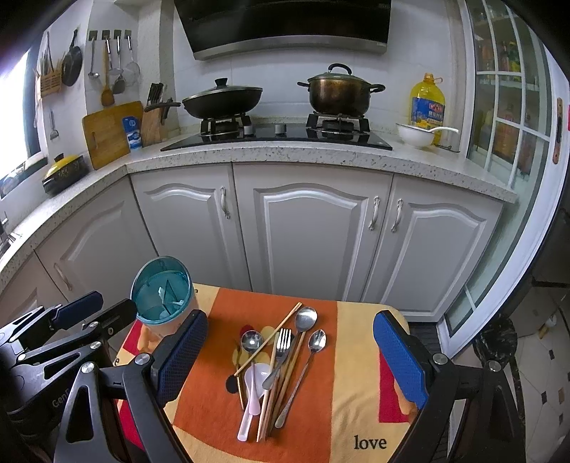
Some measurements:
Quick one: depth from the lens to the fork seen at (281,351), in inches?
14.2in
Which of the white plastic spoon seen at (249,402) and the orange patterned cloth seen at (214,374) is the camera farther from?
The orange patterned cloth
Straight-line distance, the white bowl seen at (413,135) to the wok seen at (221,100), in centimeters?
66.1cm
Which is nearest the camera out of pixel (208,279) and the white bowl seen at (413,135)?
The white bowl seen at (413,135)
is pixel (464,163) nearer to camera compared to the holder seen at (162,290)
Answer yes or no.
No
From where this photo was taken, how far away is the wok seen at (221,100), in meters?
0.600m
